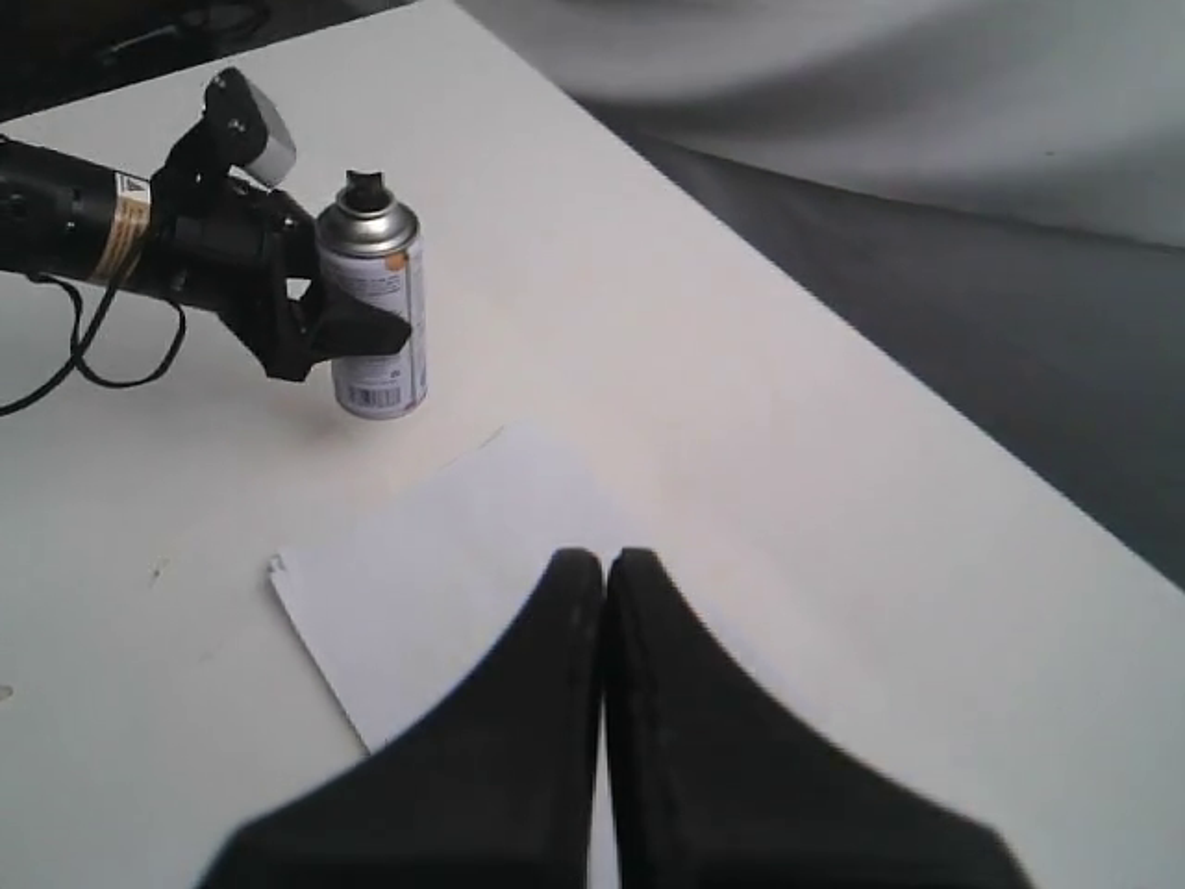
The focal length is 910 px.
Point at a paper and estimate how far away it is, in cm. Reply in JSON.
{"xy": [397, 606], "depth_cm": 61.0}
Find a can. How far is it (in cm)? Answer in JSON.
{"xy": [367, 232], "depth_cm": 57.3}
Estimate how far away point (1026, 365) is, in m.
1.013
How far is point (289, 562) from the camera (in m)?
0.626
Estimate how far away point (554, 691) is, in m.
0.080
